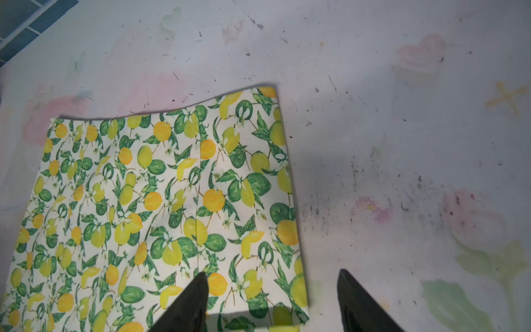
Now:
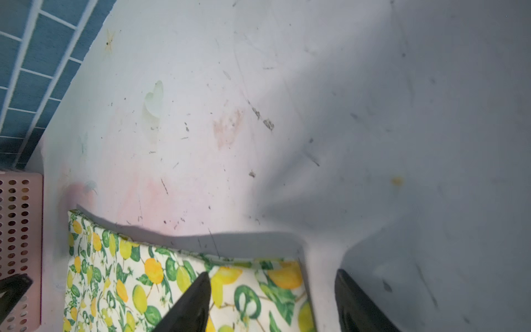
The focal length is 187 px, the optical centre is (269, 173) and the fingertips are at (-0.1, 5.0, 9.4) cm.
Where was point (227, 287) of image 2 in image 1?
[231, 105]
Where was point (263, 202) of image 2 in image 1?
[254, 67]
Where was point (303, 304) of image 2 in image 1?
[276, 108]
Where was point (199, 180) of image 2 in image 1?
[208, 65]
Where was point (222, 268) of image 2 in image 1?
[228, 95]
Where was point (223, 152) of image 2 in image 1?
[229, 45]
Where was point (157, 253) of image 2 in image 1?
[168, 116]
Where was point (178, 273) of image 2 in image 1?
[186, 125]
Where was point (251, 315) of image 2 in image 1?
[246, 118]
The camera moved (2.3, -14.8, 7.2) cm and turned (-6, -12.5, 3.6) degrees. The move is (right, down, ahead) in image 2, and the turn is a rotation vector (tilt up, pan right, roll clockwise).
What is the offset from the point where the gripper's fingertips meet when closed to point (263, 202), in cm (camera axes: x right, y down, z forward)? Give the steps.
Match in image 1: (254, 67)
Lens distortion: small, but non-square pixels can throw off triangulation
Estimated depth ≈ 12.1 cm
Right of the camera ≈ -0.4 cm
Down from the camera ≈ 1.7 cm
From the fingertips = (right, down, depth) - fingertips = (-0.4, 1.7, 12.1) - (-0.1, 5.0, 9.4) = (-0.3, -3.3, 2.7) cm
Between the fingers? no
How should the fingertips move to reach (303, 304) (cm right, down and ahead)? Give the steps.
Match in image 1: (276, 108)
Lens distortion: small
Without the rotation = (276, 108) rotated by (6, 12.5, -3.6) degrees = (314, 81)
Parallax in y = 81 - 304 = -223 px
Pixels from centre = 81 - 173 = -92 px
Depth = (focal length * move down - pixels from centre * move ahead) / parallax = (187 * (-14.8) - (-92) * 7.2) / (-223) = (-2767.6 - (-662.4)) / (-223) = -2105.2 / (-223) = 9.4 cm
Right of the camera ≈ 1.7 cm
Down from the camera ≈ 6.2 cm
From the fingertips = (right, down, depth) - fingertips = (1.7, 6.2, 9.4) - (-0.1, 5.0, 9.4) = (1.8, 1.2, 0.0) cm
Between the fingers? maybe
